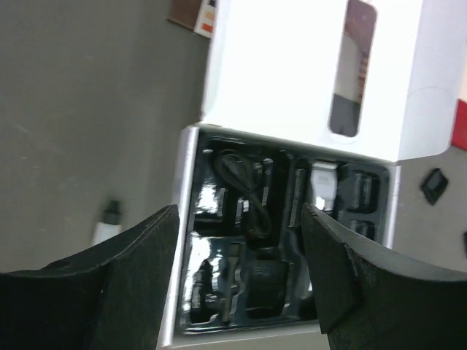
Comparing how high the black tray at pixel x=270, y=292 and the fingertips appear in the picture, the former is lower.
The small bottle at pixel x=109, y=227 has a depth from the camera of 277mm.
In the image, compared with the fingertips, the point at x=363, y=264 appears lower.
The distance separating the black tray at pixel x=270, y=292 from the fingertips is 200mm.
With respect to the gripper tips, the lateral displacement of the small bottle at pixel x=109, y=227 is 126mm left.
